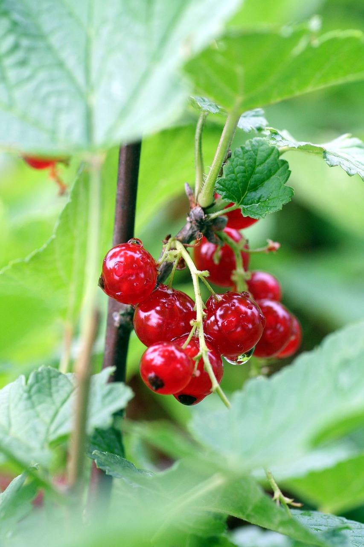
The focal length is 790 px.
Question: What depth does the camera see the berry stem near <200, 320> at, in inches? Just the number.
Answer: 4.6

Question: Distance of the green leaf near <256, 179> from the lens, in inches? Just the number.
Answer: 4.9

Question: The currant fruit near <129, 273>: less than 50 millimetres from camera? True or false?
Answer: False

